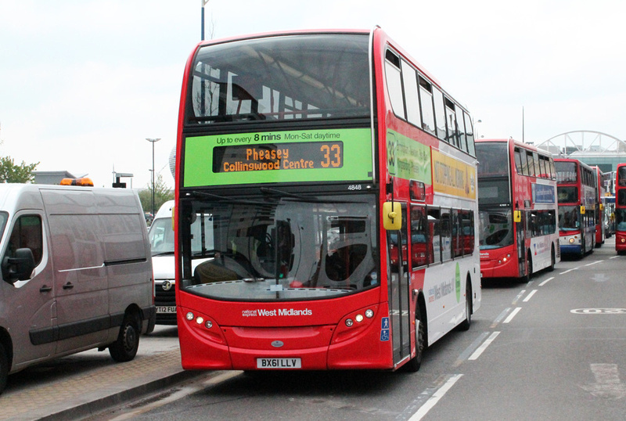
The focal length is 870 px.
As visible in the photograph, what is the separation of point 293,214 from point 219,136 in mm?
1194

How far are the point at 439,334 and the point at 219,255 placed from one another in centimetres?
437

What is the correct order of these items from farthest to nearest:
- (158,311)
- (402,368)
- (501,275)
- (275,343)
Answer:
(501,275) > (158,311) > (402,368) > (275,343)

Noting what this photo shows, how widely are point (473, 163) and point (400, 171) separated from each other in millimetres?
7056

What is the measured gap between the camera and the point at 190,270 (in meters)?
9.31

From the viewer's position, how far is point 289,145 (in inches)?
364

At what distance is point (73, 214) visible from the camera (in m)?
11.0

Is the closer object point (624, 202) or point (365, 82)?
point (365, 82)

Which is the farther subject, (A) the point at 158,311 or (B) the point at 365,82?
(A) the point at 158,311

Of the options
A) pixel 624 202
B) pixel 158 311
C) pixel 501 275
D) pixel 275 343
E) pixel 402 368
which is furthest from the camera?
pixel 624 202

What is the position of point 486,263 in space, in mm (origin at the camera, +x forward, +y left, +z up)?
(24766, -4930, -1502)

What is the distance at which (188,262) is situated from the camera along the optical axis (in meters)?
9.34

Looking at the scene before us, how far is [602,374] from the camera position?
10.4m

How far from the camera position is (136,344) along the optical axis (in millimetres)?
12203

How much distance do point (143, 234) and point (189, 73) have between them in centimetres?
375

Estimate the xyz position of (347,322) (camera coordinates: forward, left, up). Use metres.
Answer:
(8.89, -0.36, -1.14)

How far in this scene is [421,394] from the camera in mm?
9273

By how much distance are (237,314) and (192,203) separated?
1309mm

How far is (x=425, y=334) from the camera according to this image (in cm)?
1127

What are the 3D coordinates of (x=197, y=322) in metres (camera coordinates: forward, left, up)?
(9.22, 1.22, -1.19)

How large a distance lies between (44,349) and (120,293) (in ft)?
6.57

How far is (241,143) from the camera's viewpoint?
30.7ft

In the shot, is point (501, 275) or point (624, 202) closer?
point (501, 275)
